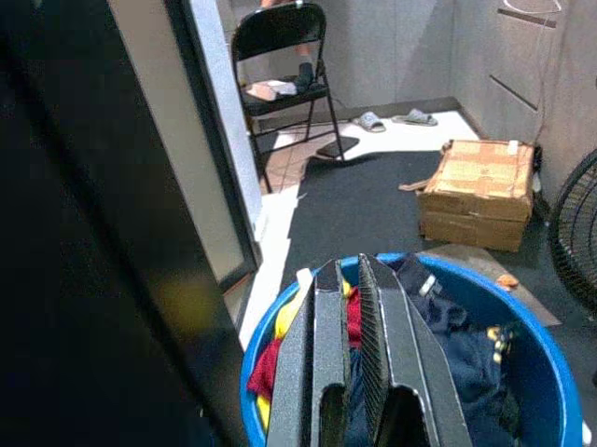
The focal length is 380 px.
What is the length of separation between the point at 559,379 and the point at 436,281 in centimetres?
15.6

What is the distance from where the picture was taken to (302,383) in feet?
0.230

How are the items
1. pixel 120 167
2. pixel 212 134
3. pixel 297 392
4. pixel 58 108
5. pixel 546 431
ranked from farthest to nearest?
pixel 212 134 > pixel 546 431 > pixel 120 167 > pixel 58 108 > pixel 297 392

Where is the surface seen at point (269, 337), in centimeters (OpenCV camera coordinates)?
(-3.7, 12.3, 41.5)

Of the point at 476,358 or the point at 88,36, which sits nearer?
the point at 88,36

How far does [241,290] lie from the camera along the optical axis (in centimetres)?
122.0

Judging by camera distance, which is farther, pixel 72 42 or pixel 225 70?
pixel 225 70

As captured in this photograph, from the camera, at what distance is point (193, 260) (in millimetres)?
338

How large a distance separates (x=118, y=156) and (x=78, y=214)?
6.9 centimetres

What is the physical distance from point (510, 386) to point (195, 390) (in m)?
0.322

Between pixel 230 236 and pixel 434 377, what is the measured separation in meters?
1.131

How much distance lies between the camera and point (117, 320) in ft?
0.698

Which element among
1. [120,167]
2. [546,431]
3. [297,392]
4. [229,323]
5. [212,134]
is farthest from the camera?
[212,134]

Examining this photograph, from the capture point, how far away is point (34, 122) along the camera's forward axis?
189 millimetres

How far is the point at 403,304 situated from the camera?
0.084 metres

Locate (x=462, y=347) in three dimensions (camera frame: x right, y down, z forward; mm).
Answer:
(159, 124, 386)

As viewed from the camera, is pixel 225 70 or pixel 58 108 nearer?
pixel 58 108

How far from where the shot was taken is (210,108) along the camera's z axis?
1004mm

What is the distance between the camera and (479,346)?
38.7cm

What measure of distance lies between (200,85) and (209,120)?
0.090 m

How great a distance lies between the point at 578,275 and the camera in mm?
595

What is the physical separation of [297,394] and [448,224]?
123.1cm

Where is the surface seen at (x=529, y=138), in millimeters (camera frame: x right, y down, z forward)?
(792, -301, 1353)
